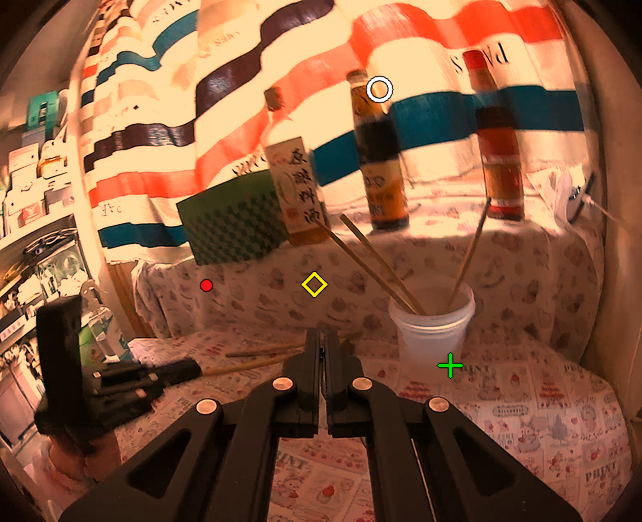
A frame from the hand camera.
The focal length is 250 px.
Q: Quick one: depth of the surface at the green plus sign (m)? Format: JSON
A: {"value_m": 0.238}
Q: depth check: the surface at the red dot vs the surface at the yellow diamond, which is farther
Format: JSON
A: {"value": "surface at the red dot"}
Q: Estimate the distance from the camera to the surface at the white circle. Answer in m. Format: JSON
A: {"value_m": 0.258}
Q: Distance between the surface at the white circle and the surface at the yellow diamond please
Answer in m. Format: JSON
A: {"value_m": 0.303}
